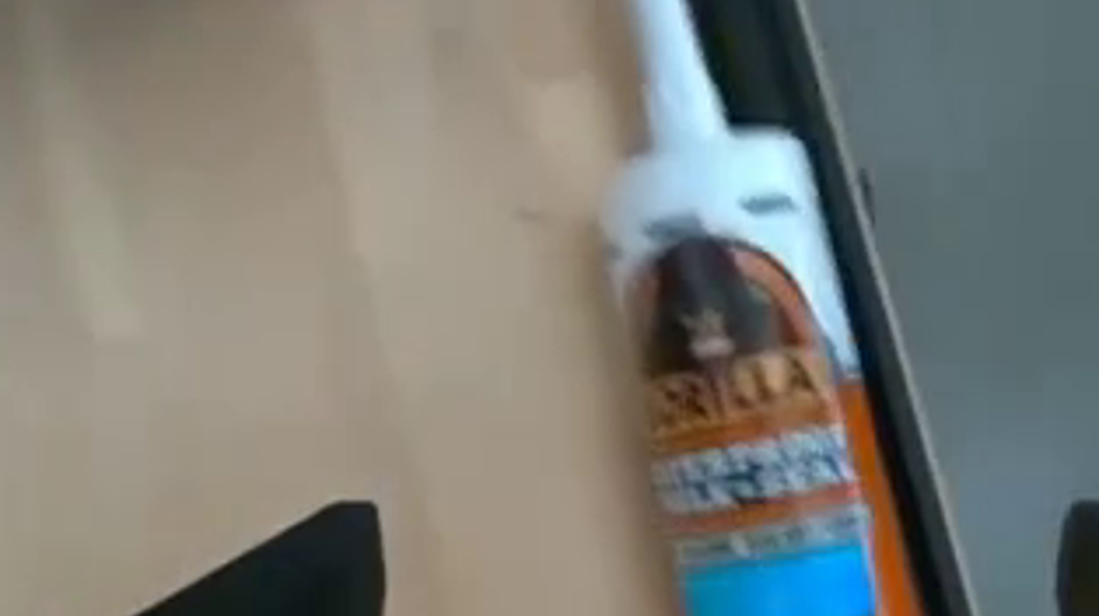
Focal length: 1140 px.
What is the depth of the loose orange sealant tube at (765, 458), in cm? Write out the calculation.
Real size ~ 4.8 cm
Opposite edges: (655, 485), (876, 432)
Size in the image = sqrt((876 - 655)**2 + (485 - 432)**2) = 227 px
Distance = focal length * real size / size in the image = 1140 * 4.8 / 227 = 24.1 cm
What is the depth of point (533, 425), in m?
0.256
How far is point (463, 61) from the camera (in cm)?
26.4
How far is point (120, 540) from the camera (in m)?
0.223
